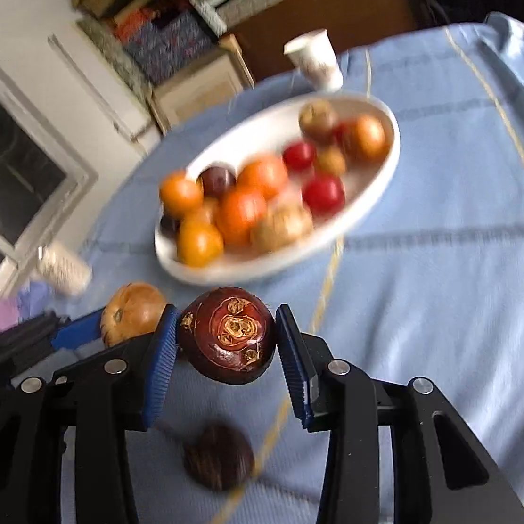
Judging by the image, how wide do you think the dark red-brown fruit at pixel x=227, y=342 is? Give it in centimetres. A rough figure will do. 4 centimetres
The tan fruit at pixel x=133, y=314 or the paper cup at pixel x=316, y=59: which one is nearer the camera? the tan fruit
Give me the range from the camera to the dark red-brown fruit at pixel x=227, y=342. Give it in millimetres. 108 millimetres
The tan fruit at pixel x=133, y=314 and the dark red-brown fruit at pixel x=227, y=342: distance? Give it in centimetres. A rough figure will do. 6 centimetres
